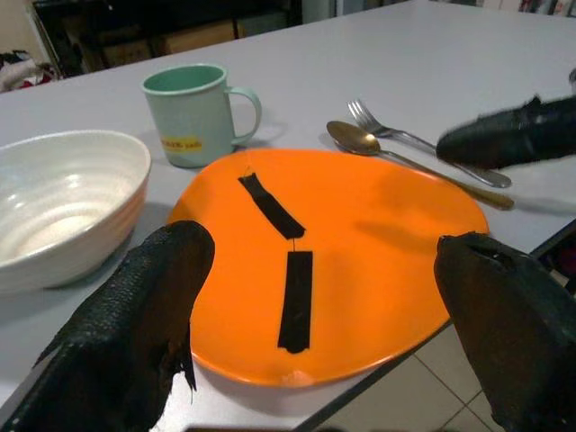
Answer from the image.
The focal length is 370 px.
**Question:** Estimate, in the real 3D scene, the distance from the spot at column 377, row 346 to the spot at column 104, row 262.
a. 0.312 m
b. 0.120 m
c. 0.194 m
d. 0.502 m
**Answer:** c. 0.194 m

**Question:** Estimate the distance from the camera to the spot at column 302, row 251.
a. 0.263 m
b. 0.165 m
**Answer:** a. 0.263 m

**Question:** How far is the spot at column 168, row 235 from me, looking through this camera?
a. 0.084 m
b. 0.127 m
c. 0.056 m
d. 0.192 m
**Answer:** a. 0.084 m

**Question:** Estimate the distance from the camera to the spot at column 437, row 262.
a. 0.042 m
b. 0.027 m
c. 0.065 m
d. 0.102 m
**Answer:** d. 0.102 m

